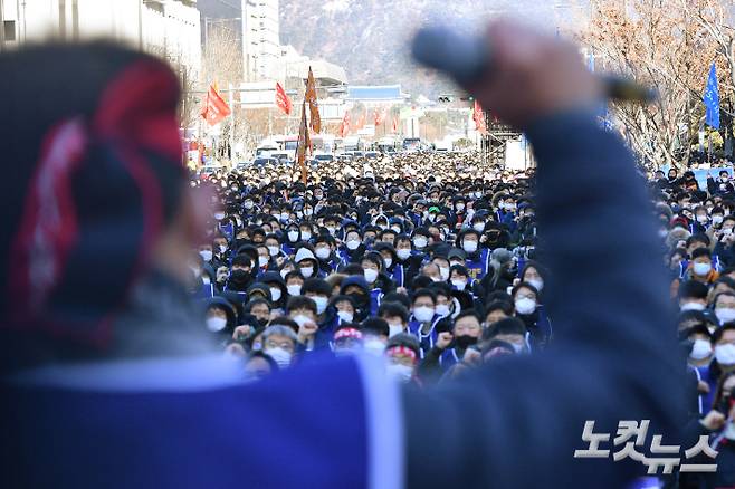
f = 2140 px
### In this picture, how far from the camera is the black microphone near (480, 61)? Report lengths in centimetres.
Estimated at 214.9 centimetres.

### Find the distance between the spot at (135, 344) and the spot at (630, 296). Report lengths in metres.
My estimate is 0.497 metres.

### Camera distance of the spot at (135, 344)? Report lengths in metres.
It's roughly 2.113 metres from the lens.

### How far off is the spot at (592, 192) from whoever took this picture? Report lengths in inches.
The camera is 85.0 inches from the spot at (592, 192).

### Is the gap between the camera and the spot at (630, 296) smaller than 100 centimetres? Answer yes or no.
No

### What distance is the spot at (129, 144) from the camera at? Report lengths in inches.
It's roughly 83.1 inches from the lens.

